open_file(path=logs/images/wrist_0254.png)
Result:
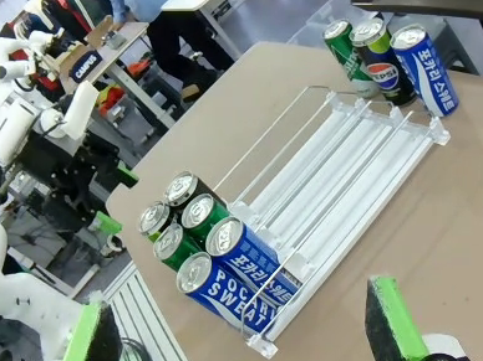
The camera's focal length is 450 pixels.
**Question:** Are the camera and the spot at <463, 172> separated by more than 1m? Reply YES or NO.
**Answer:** NO

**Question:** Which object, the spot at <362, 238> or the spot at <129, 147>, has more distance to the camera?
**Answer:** spot at <129, 147>

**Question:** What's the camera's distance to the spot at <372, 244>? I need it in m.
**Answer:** 0.551

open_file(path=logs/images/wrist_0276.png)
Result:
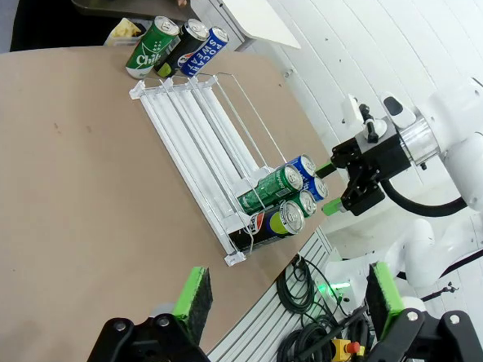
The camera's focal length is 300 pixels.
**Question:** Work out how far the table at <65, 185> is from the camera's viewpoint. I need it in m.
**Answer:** 0.367

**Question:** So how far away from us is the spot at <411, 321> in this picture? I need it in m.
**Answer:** 0.082

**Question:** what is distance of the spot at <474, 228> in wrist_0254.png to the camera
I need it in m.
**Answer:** 0.469

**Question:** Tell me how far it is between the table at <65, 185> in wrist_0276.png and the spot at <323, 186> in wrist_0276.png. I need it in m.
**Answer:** 0.471

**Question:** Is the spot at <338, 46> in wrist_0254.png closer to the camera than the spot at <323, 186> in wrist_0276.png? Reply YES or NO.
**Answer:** NO

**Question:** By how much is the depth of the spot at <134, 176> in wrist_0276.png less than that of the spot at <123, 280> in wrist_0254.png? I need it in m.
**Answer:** 0.674

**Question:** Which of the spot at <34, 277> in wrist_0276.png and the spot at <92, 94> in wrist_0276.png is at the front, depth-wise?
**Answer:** spot at <34, 277> in wrist_0276.png

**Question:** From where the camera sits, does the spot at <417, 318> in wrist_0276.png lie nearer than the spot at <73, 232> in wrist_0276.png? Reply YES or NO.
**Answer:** YES

